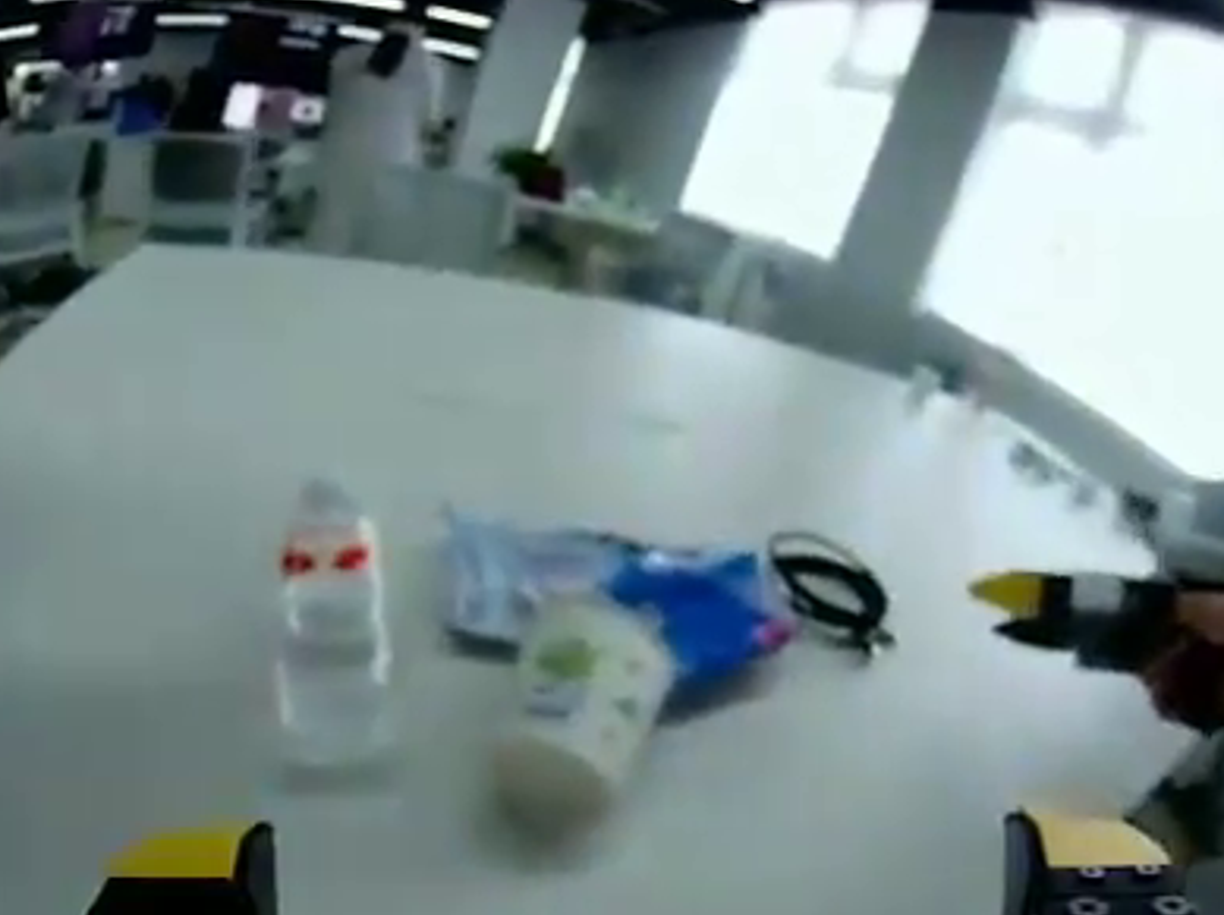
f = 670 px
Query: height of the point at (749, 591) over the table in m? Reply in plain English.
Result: It's 0.037 metres up.
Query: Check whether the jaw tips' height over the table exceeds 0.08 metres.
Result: yep
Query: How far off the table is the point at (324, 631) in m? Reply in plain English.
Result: It's 0.038 metres up.
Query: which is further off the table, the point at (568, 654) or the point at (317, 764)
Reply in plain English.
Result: The point at (568, 654) is higher.
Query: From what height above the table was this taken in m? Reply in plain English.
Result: The camera is at 0.239 metres.
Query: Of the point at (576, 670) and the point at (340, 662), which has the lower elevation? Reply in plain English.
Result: It's the point at (340, 662).
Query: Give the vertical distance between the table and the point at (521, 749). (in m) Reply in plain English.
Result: Its height is 0.041 metres.
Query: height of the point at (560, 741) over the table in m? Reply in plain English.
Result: Its height is 0.051 metres.
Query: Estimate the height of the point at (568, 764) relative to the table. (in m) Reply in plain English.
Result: Its height is 0.045 metres.
